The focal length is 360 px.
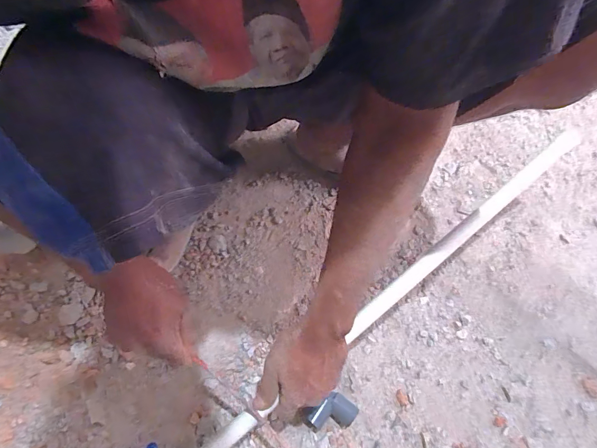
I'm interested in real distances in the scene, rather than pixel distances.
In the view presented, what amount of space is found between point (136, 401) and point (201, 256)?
223 mm

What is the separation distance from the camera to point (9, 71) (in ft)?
0.532

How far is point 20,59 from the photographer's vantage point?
6.46 inches

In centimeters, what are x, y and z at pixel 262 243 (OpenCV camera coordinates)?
(-6.2, 3.4, 59.6)

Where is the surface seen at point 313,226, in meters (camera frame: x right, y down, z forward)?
(0.023, 0.006, 0.620)

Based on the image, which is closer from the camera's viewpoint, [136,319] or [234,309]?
[136,319]

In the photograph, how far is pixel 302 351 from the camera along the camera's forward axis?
0.392 m

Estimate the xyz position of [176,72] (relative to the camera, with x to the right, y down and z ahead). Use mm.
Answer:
(-71, -88, 206)

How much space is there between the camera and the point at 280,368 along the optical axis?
39.4cm

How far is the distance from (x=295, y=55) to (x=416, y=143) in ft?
0.391

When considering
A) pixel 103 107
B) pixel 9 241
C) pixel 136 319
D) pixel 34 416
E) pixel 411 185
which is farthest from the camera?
pixel 9 241

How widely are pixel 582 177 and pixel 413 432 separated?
0.573 metres

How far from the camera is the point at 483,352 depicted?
0.574 meters

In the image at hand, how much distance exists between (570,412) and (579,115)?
1.909 feet

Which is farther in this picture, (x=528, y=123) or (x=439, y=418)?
(x=528, y=123)

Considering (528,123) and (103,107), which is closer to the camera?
(103,107)

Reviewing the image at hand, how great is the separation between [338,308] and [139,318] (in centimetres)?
20.6

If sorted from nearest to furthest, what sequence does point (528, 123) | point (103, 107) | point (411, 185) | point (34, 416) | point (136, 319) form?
point (103, 107), point (411, 185), point (136, 319), point (34, 416), point (528, 123)

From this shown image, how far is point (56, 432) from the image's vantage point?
1.439 ft

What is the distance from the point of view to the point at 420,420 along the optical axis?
520 mm

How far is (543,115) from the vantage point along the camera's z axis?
776 millimetres

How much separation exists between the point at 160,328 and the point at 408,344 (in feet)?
1.282

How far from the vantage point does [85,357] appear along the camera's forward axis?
1.602 ft
